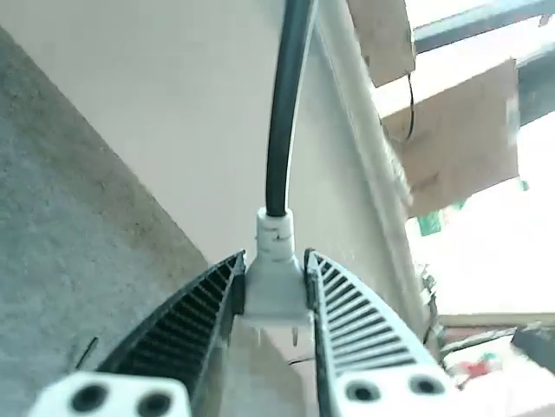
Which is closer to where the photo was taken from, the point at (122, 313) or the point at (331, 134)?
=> point at (122, 313)
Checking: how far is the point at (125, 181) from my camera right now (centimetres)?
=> 42.0
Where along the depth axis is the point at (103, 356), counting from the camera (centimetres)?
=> 28.5
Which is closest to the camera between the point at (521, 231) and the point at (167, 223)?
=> point at (167, 223)
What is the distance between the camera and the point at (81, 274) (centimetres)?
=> 29.8
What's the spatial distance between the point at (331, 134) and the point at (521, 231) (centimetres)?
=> 122.5
